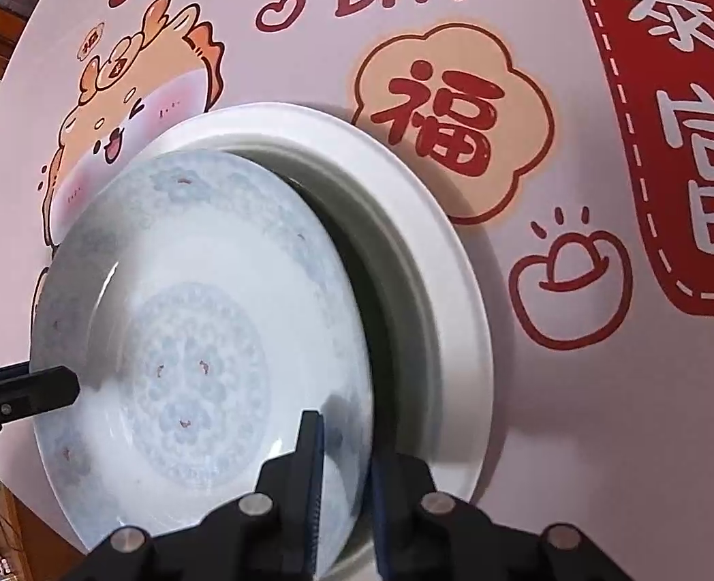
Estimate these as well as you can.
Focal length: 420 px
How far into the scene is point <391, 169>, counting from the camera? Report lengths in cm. about 13.3cm
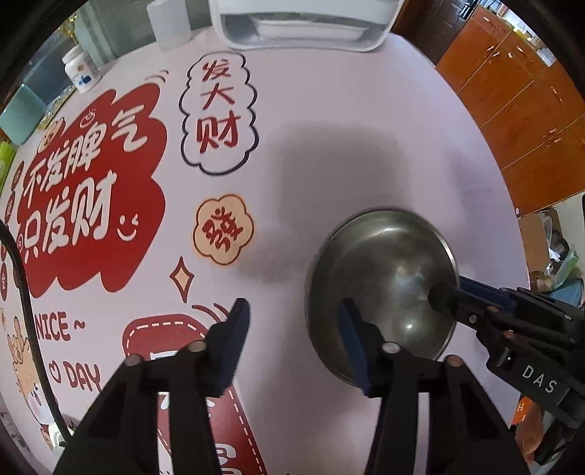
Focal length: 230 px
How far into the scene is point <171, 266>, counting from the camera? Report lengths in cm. about 16.2cm
